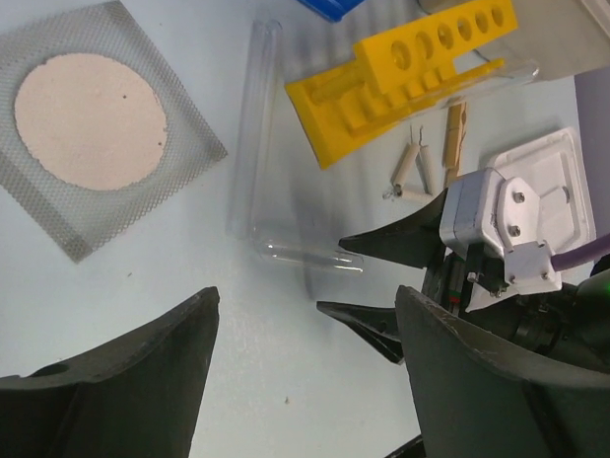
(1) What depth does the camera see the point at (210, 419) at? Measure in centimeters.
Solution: about 27.5cm
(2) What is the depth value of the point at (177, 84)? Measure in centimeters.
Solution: about 27.6cm
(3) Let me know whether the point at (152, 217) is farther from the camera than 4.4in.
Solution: yes
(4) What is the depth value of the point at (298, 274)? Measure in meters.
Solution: about 0.325m
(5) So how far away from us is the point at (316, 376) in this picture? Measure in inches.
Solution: about 13.0in
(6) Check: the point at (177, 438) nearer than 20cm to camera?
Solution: yes
